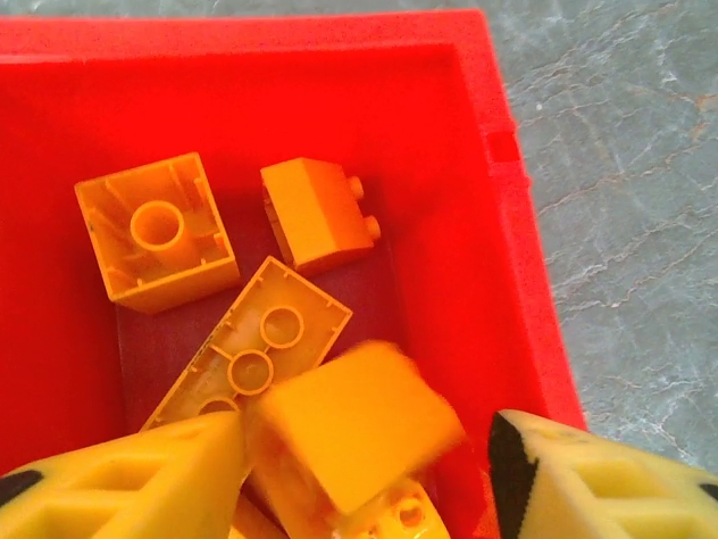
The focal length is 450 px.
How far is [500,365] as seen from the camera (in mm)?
103

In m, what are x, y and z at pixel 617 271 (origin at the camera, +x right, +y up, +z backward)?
(0.109, -0.001, -0.189)

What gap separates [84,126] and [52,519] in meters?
0.082

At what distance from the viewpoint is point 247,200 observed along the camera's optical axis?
0.160m

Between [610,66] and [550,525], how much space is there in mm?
214

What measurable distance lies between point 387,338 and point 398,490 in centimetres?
5.0

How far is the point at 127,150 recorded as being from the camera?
0.379 feet

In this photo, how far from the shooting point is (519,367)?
9.5cm

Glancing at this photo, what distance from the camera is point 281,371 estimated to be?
0.132 meters

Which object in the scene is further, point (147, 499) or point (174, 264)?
point (174, 264)

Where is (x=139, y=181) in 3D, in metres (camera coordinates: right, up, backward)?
(-0.058, 0.023, -0.116)

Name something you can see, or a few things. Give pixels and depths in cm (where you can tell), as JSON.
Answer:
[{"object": "blurred orange brick", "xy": [355, 423]}, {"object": "hollow-side-up orange brick", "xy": [156, 230], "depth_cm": 12.1}]

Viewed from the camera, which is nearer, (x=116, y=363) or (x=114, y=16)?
(x=116, y=363)

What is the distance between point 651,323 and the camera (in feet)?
0.614

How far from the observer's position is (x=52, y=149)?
0.106m

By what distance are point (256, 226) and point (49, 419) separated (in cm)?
8.3

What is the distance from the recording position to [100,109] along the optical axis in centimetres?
9.8

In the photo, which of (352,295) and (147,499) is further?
(352,295)
